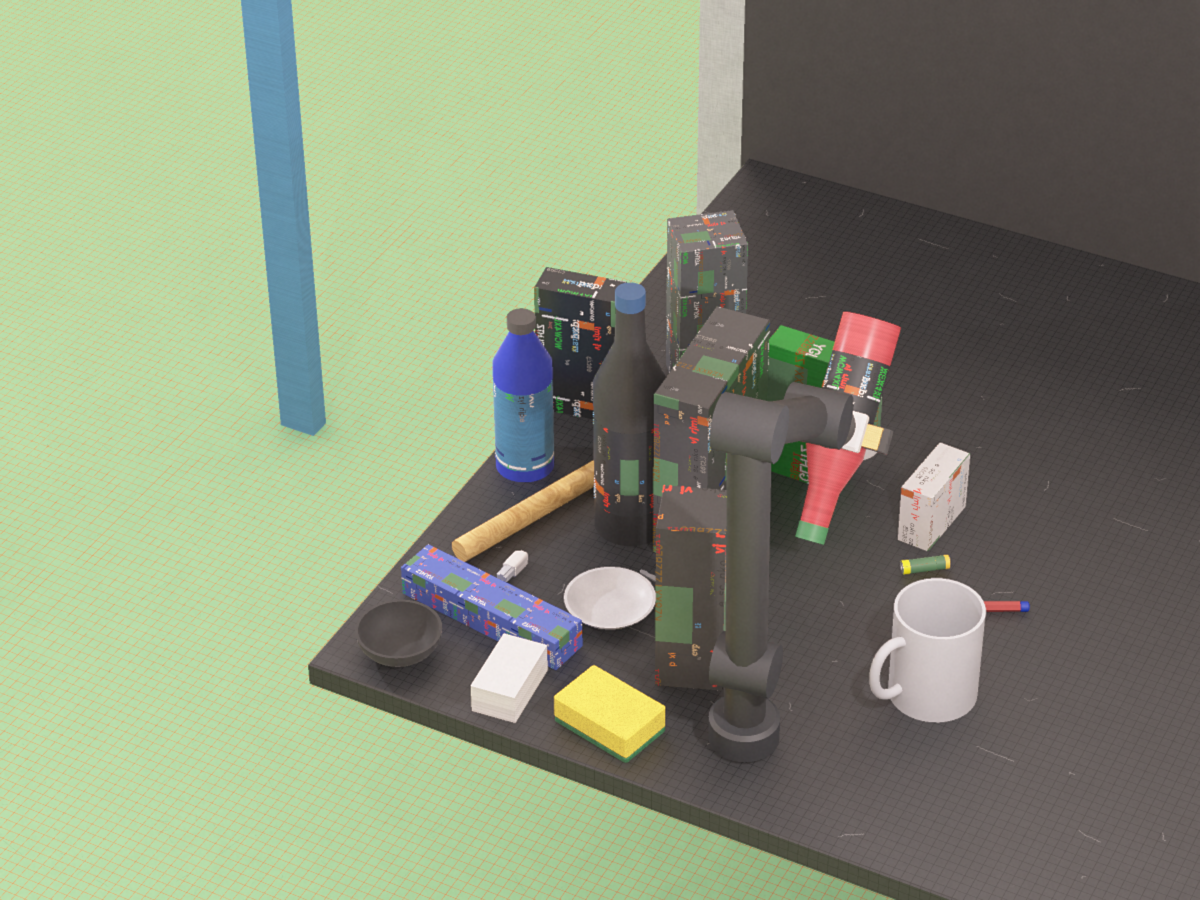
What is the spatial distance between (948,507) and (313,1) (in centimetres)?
282.2

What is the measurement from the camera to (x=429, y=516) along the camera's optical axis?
14.644 ft

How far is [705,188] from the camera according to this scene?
4420mm

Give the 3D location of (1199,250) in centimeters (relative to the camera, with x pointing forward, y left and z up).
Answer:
(346.2, -69.4, 23.1)

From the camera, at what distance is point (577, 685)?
9.564 ft

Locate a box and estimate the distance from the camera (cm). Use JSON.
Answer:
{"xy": [933, 496], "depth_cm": 307.4}

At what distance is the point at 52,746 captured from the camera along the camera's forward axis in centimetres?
408.9

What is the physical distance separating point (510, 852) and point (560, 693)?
3.497 ft

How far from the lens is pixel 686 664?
2939 mm

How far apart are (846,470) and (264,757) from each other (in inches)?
52.91

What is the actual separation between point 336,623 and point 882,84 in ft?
4.041

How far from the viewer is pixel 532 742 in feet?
9.520

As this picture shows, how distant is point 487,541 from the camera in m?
3.109

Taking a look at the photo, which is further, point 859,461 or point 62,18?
point 62,18

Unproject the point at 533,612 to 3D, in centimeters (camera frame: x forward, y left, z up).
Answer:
(299.3, 6.7, -16.3)

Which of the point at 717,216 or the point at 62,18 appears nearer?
the point at 717,216

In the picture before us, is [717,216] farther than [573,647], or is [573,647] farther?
[717,216]

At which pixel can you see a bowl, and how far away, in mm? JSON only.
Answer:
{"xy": [610, 597], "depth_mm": 3059}

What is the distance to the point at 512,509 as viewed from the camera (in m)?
3.136
